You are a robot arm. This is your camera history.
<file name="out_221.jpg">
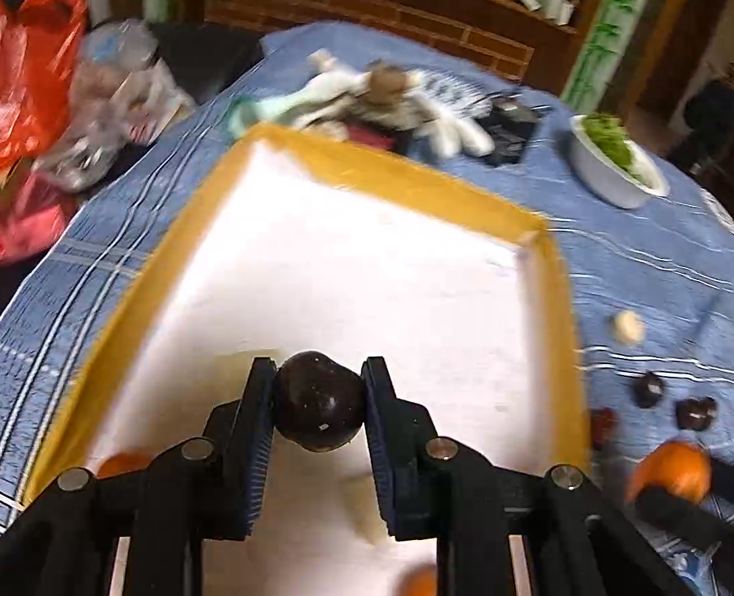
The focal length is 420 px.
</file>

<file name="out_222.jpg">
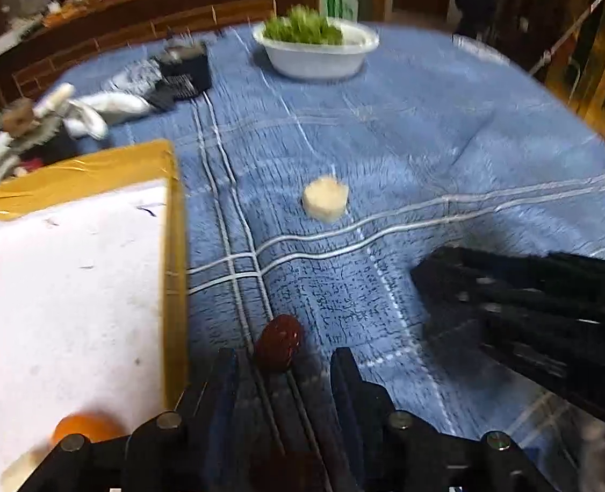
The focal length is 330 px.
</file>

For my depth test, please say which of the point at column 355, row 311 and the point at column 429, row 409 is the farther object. The point at column 355, row 311.
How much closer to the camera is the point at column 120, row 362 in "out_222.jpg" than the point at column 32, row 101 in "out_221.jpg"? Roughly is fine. 288 millimeters.
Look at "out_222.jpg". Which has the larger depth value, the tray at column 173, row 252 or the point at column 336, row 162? The point at column 336, row 162.
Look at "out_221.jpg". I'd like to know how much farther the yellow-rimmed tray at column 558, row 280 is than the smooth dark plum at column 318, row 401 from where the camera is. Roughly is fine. ~152 millimeters.
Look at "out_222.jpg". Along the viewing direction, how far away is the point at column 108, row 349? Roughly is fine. ~156 millimeters.
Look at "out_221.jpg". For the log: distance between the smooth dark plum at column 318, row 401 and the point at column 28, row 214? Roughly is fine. ~666 millimeters.
